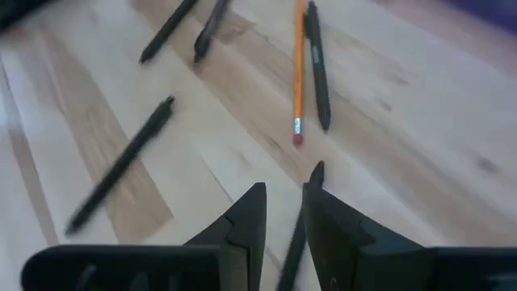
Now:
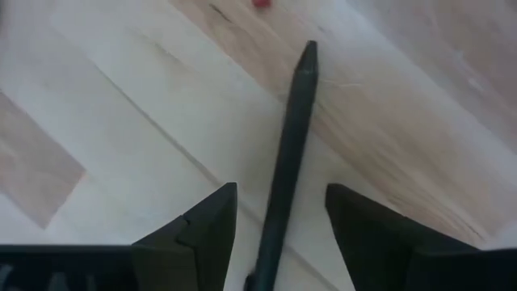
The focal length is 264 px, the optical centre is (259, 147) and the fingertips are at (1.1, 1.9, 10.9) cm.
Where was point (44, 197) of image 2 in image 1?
[137, 230]
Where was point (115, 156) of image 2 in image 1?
[196, 210]
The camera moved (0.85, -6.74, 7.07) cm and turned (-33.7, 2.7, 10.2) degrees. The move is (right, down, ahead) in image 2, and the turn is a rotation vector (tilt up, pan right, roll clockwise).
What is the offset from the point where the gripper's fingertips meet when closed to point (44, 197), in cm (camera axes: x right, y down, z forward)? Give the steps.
In image 1: (137, 230)
Lens distortion: small
Without the rotation = (137, 230) rotated by (33.7, -2.7, -10.2) degrees = (128, 93)
Shift in y = 93 - 197 = -104 px
Pixels from centre = 93 - 147 = -54 px
Depth = (focal length · move down - pixels from centre · move ahead) / shift = (264 · (-6.74) - (-54) · 7.07) / (-104) = (-1779.36 - (-381.78)) / (-104) = -1397.58 / (-104) = 13.4 cm
Right of the camera ≈ -11.1 cm
Down from the camera ≈ 2.6 cm
From the fingertips = (right, down, depth) - fingertips = (-11.1, 2.6, 13.4) - (1.1, 1.9, 10.9) = (-12.2, 0.7, 2.5) cm
Is that point where the fingertips would close? no
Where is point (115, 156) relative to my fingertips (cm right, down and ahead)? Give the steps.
In image 1: (196, 210)
Lens distortion: small
Without the rotation = (196, 210) rotated by (33.7, -2.7, -10.2) degrees = (179, 62)
Shift in y = 62 - 156 = -94 px
Pixels from centre = 62 - 147 = -85 px
Depth = (focal length · move down - pixels from centre · move ahead) / shift = (264 · (-6.74) - (-85) · 7.07) / (-94) = (-1779.36 - (-600.95)) / (-94) = -1178.41 / (-94) = 12.5 cm
Right of the camera = (x - centre x) · depth / focal length = (115 - 259) · 12.5 / 264 = -6.8 cm
Down from the camera = (y - centre y) · depth / focal length = (156 - 147) · 12.5 / 264 = 0.4 cm
From the fingertips = (right, down, depth) - fingertips = (-6.8, 0.4, 12.5) - (1.1, 1.9, 10.9) = (-7.9, -1.5, 1.6) cm
Is that point where the fingertips would close? no
